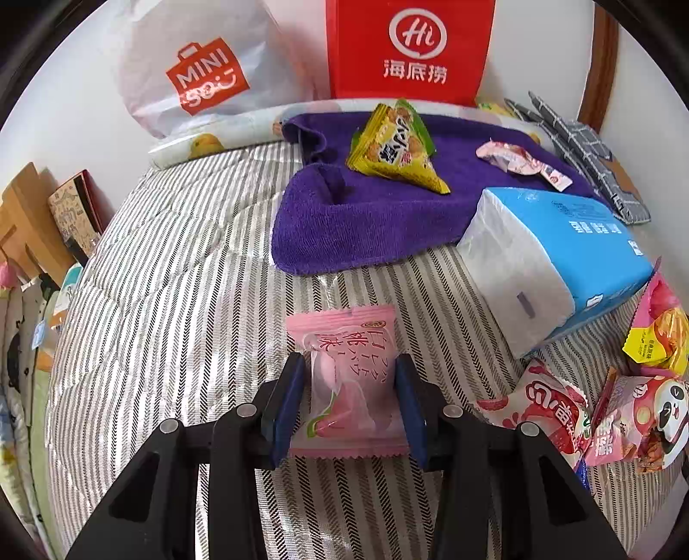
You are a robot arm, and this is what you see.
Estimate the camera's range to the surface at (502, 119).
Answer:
The range from the camera to the surface at (502, 119) is 29.4 cm.
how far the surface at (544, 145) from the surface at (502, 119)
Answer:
Between the surface at (544, 145) and the surface at (502, 119), the distance is 10.4 cm.
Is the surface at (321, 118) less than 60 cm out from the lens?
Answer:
Yep.
